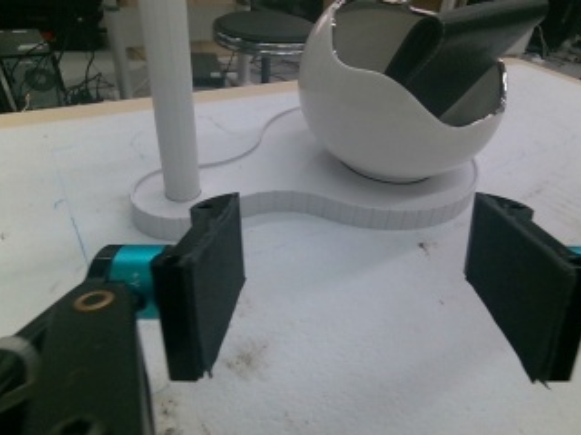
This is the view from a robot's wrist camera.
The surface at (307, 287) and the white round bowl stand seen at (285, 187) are 73 mm apart.
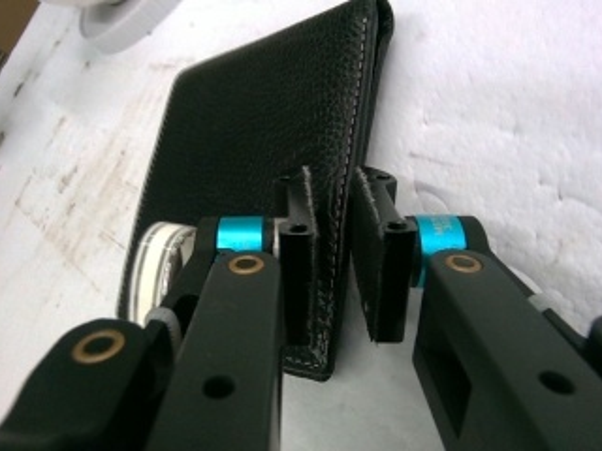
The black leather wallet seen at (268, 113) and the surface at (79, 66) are 279 mm apart.
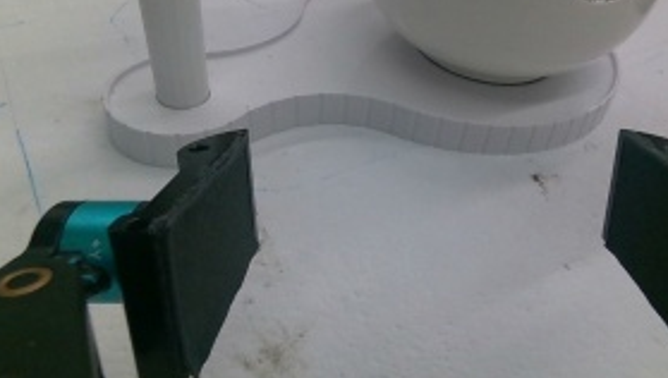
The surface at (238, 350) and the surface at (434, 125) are 117 mm apart.
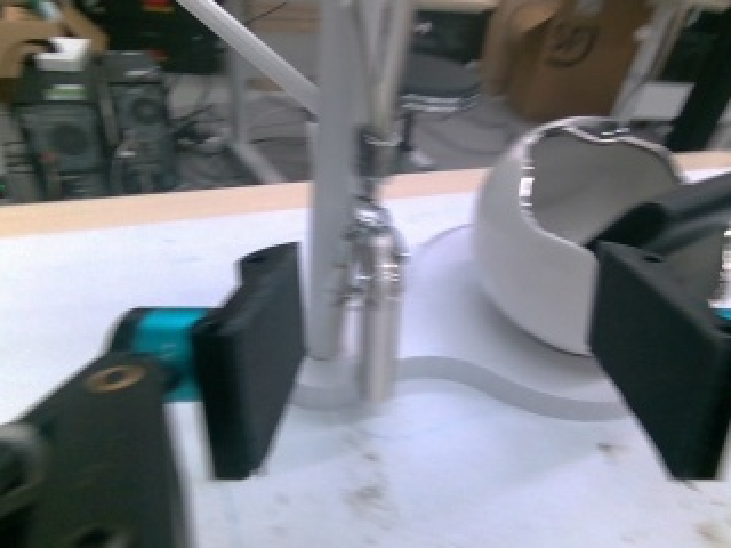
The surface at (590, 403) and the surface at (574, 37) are 2606 mm apart.
